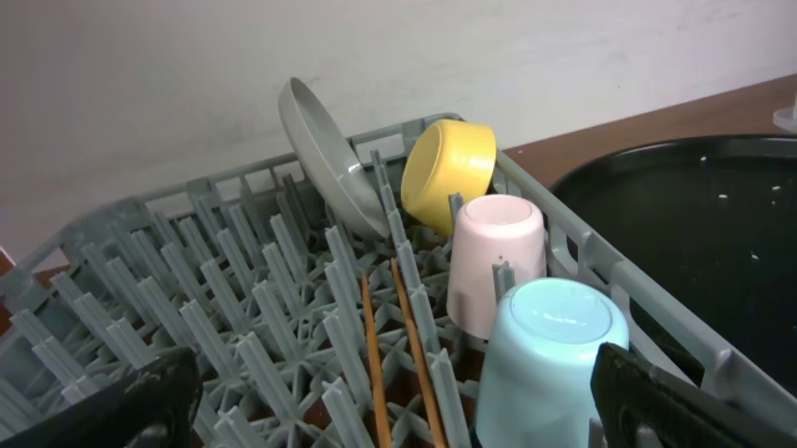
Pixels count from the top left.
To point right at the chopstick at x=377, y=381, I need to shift 0.01 m to the left and 0.15 m down.
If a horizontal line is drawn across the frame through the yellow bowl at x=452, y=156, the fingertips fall below it.
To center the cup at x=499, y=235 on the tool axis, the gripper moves 0.06 m to the right and 0.05 m down.
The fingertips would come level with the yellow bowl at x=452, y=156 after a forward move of 0.27 m.
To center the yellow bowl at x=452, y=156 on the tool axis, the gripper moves 0.05 m to the right and 0.03 m down.
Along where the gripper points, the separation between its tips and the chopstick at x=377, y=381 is 0.13 m.
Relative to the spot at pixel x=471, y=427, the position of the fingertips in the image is higher.
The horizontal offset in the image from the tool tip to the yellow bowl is 0.05 m to the right.
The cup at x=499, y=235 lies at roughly 0.25 m from the camera.
